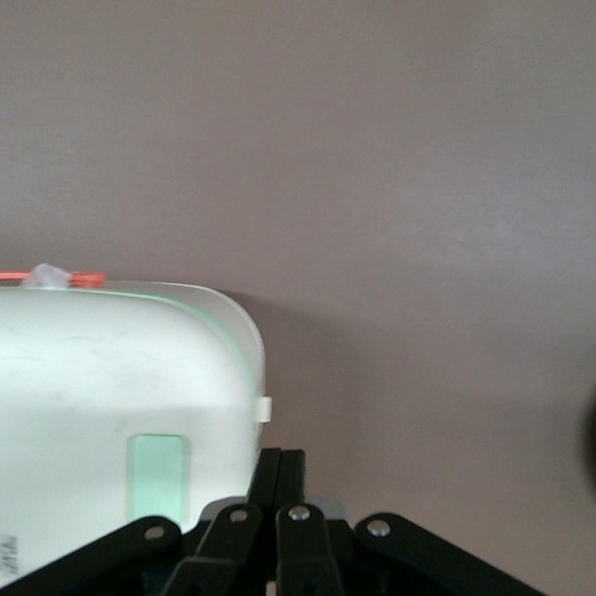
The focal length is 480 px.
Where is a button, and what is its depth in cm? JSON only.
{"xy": [158, 477], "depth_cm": 21.3}
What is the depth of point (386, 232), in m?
0.390
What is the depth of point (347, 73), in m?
0.378
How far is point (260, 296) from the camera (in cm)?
39.2
